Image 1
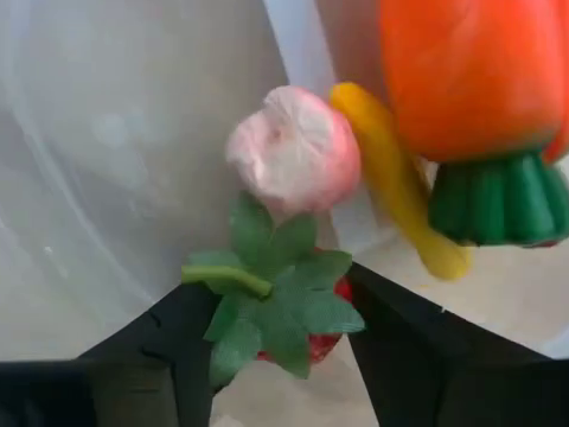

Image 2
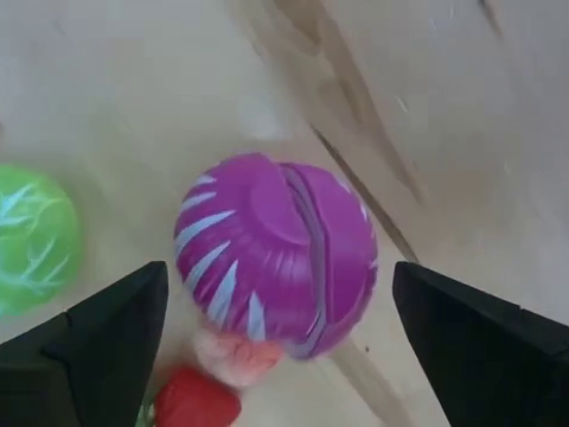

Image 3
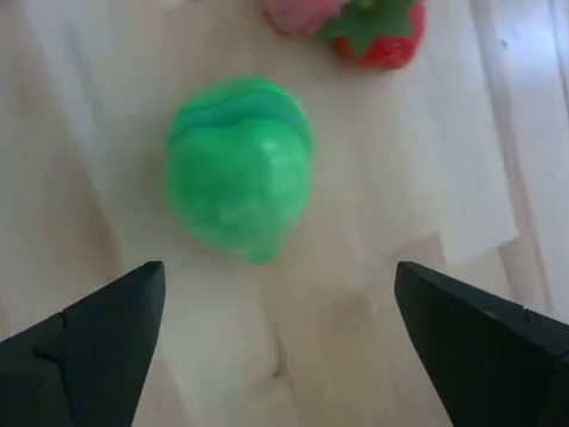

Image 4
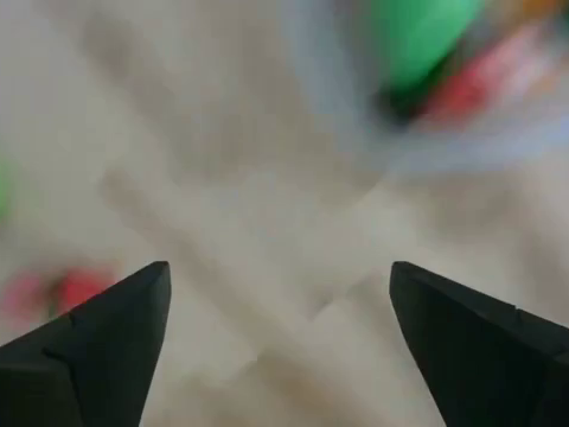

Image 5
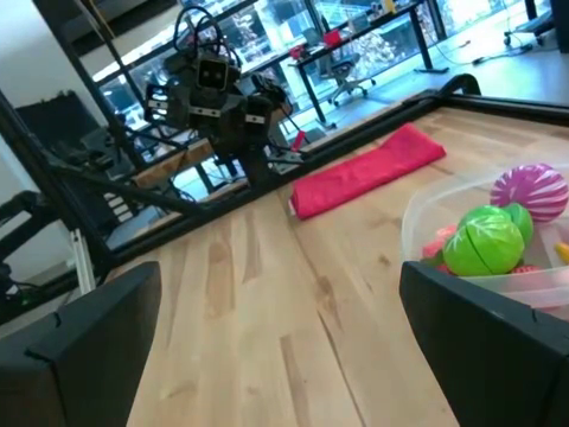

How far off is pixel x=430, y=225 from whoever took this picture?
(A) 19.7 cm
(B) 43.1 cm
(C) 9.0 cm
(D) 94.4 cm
B
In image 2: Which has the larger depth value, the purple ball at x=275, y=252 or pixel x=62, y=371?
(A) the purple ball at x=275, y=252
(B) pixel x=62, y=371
A
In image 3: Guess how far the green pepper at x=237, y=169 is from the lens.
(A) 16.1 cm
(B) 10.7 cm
B
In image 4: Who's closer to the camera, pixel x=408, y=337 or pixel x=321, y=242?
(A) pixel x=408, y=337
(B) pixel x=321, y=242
A
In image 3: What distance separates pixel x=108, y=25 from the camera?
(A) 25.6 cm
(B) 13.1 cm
B
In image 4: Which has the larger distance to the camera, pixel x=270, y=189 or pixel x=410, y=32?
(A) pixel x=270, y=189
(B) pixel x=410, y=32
A
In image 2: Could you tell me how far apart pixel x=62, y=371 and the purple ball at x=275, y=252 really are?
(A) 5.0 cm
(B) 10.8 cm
A
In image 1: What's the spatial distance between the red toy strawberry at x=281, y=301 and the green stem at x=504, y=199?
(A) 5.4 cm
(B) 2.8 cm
A
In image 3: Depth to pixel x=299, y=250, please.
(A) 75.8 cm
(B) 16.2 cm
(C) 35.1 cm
B
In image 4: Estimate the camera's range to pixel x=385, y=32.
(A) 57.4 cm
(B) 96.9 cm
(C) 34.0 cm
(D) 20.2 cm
D
